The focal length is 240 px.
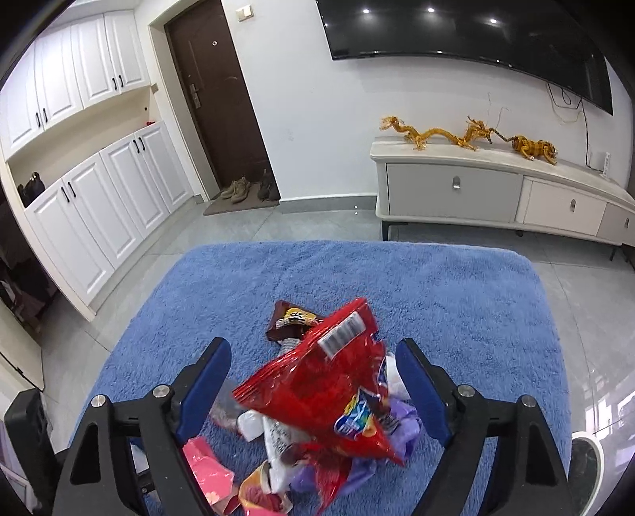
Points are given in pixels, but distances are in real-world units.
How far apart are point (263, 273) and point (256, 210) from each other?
1.403m

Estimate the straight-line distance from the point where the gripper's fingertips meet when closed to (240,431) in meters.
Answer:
0.098

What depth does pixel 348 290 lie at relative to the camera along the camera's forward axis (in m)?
0.265

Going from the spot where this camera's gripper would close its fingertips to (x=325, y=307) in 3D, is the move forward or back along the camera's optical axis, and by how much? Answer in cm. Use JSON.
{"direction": "forward", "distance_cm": 12.7}

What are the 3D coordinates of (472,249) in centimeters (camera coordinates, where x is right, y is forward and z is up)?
(19.9, 25.7, 3.2)

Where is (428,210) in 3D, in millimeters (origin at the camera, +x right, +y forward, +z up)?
(463, 879, 262)

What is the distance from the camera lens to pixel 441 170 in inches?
29.38

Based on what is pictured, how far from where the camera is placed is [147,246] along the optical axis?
1.614m

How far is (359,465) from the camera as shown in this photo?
0.127 metres

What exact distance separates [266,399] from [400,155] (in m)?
0.890

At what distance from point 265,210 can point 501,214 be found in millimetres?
1380

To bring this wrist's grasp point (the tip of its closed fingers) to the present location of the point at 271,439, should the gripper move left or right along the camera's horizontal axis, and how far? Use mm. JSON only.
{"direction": "left", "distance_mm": 28}

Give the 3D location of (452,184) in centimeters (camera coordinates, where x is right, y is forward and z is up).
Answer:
(52.4, 76.8, 34.6)

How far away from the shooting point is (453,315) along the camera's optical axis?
0.209 metres

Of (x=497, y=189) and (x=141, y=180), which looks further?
(x=141, y=180)

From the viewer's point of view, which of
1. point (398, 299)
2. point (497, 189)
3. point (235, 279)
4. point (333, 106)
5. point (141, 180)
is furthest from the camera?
point (141, 180)

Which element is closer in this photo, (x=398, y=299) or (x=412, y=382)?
(x=412, y=382)

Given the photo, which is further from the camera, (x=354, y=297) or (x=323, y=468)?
(x=354, y=297)

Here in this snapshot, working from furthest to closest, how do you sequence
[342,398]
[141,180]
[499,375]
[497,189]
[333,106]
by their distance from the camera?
[141,180]
[333,106]
[497,189]
[499,375]
[342,398]

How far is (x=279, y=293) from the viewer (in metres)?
0.288

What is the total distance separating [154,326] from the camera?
297 millimetres

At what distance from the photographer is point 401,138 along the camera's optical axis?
0.909 meters

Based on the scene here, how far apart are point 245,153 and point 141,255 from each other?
120.8 centimetres

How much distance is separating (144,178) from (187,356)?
1.916m

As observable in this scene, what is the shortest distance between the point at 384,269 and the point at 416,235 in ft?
2.887

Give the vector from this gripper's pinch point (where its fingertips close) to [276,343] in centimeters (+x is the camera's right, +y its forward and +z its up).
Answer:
(-3.9, 10.8, -3.2)

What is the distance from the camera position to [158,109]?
1.410m
